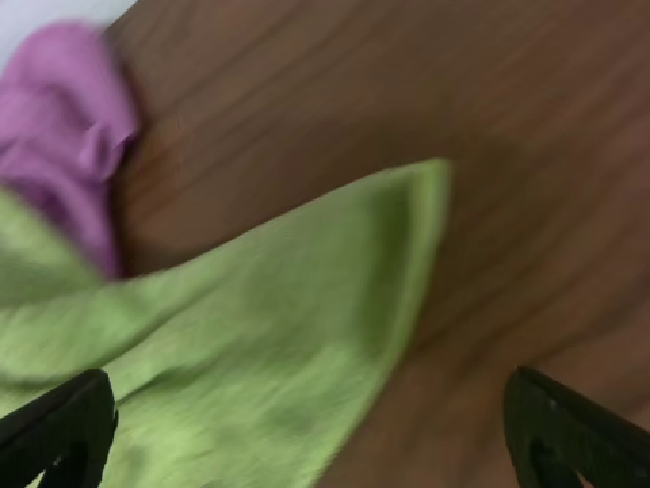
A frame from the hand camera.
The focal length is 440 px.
Input: How far into the scene is the spot at (417, 98), counting from the camera?
Output: about 7.5 inches
Input: Ranking the spot at (280, 462) and the spot at (354, 39) by distance from the camera, which comes out farther?
Output: the spot at (354, 39)
Input: Of the spot at (76, 56) and the spot at (473, 400), which sits deeper in the scene?
Output: the spot at (76, 56)
Input: Tell me the distance from the viewpoint to the spot at (260, 442).
Output: about 6.1 inches
Input: Please compute the straight-line distance between the spot at (417, 98) and the spot at (354, 39).
Output: about 1.9 inches
